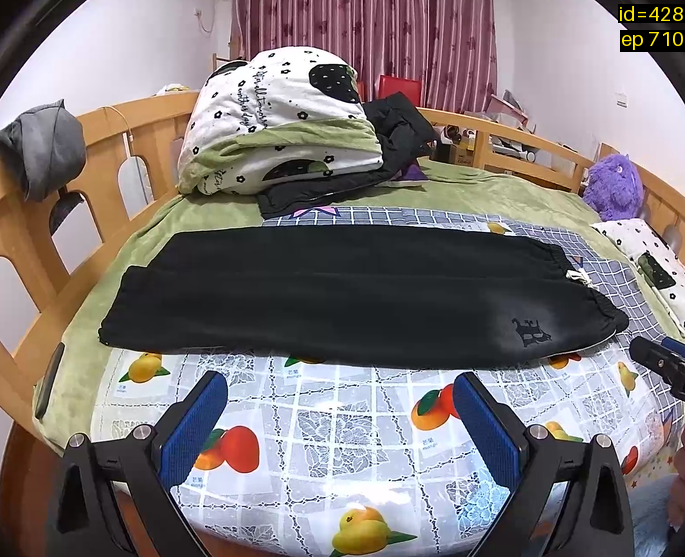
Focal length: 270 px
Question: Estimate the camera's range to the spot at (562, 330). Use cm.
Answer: 33.3cm

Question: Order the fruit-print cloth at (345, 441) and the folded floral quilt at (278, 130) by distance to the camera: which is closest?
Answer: the fruit-print cloth

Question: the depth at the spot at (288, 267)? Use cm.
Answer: 46.0cm

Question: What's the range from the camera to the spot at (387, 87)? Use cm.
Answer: 185.2cm

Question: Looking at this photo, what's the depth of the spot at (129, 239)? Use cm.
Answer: 55.4cm

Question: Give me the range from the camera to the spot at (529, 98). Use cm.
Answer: 154.9cm

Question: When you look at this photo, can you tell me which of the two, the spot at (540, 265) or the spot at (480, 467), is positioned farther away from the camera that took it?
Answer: the spot at (540, 265)

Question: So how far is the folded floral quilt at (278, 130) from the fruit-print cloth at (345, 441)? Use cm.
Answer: 70.1cm

